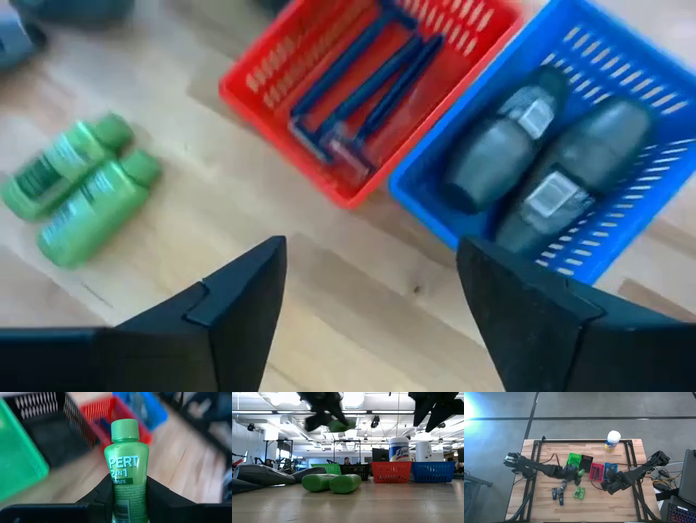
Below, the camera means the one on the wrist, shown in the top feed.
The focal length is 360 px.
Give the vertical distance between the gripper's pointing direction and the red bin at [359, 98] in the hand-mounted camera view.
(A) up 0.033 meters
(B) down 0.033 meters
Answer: A
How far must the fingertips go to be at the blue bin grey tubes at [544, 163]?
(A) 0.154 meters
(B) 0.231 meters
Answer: A
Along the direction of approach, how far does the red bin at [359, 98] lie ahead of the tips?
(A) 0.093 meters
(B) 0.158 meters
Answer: B
